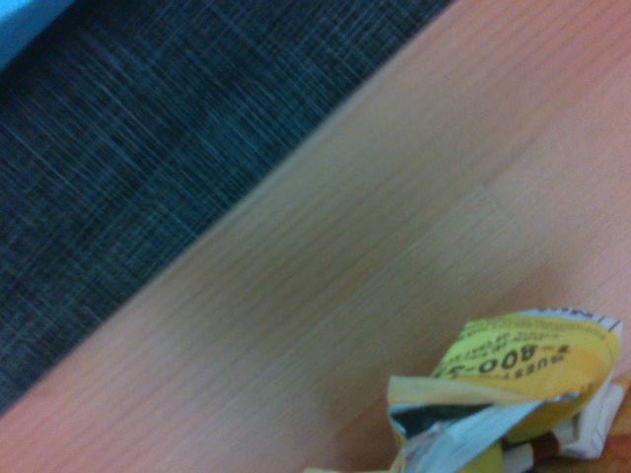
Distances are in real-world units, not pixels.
point (368, 172) to point (442, 188) straight line = 2 cm.
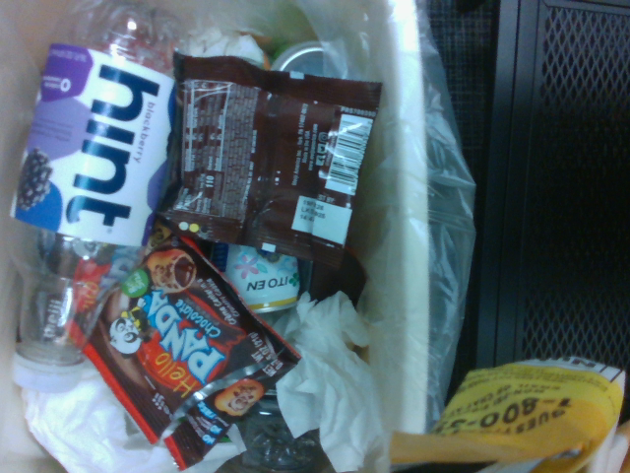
point (559, 155) to point (198, 137) straight line = 36 cm.
